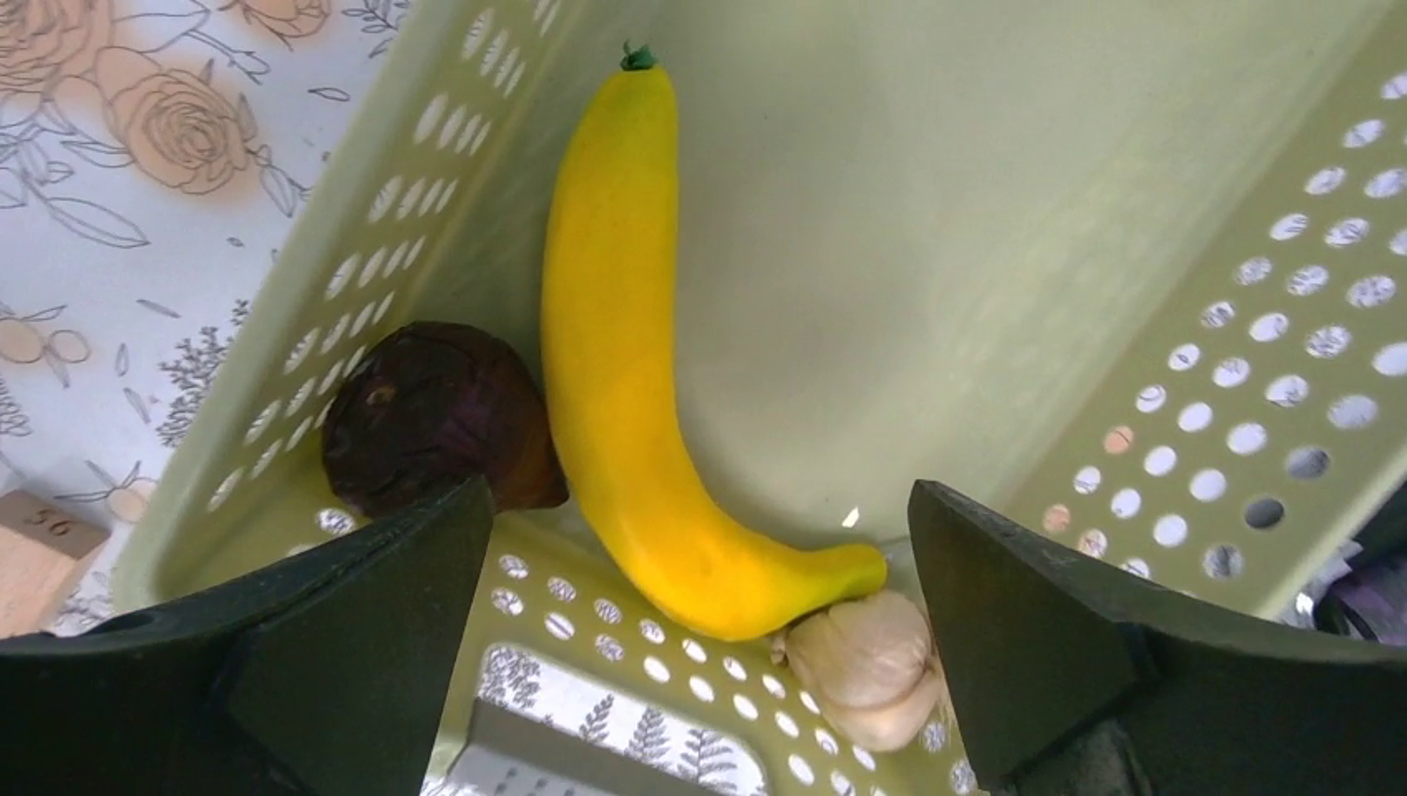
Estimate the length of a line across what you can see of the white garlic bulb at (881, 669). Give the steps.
Physical span ~ 3.9 cm
Endpoints: (829, 608), (925, 720)
Apparent span = sqrt((925 - 829)**2 + (720 - 608)**2) = 148 px
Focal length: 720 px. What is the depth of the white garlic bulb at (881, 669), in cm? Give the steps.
Depth = focal length * physical span / apparent span = 720 * 3.9 / 148 = 19.0 cm
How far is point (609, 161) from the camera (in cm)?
15.5
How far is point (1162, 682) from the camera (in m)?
0.067
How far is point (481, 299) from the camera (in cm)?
18.6
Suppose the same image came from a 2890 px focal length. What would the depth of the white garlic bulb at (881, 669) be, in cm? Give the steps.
Depth = focal length * physical span / apparent span = 2890 * 3.9 / 148 = 76.2 cm
